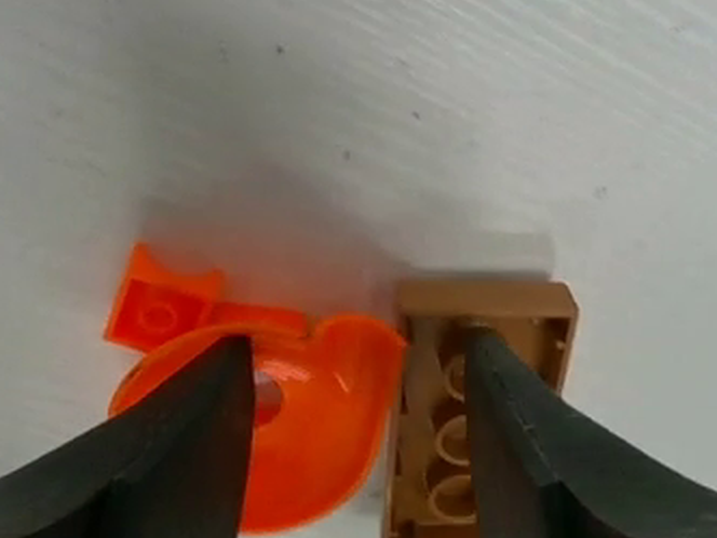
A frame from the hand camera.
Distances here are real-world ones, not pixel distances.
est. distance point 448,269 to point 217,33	58mm
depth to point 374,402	154mm
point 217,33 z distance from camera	130mm
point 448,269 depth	156mm
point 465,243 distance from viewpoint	154mm
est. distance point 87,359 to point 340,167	62mm
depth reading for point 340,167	144mm
